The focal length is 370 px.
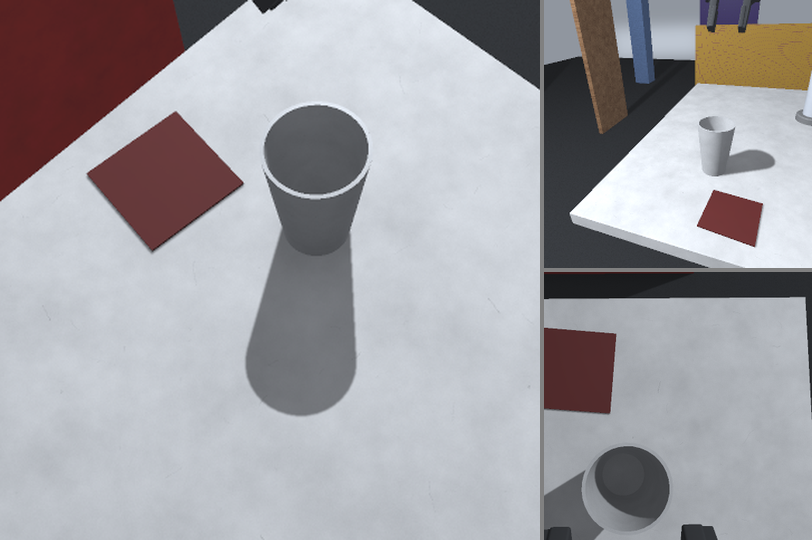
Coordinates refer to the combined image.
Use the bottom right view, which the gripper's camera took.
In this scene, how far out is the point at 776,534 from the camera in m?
0.441

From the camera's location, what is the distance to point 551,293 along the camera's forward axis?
1015mm

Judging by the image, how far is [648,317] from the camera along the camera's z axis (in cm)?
43.4

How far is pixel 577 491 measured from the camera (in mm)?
404

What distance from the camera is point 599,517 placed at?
11.88 inches
